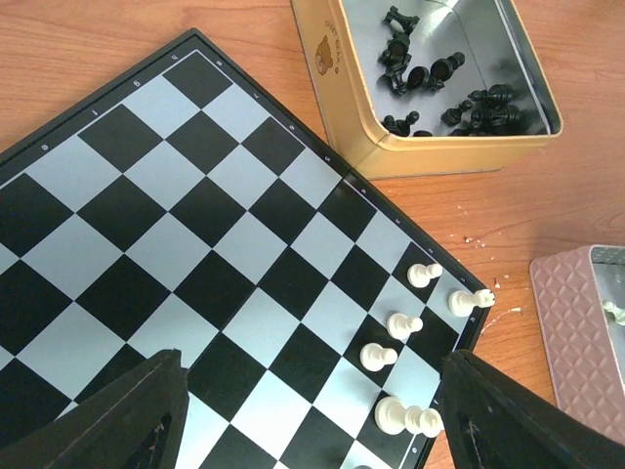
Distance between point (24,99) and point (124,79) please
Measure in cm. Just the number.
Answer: 5.6
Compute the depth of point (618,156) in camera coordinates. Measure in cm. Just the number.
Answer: 42.2
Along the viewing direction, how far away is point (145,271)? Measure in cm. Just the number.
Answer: 19.6
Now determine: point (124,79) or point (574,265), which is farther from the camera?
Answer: point (574,265)
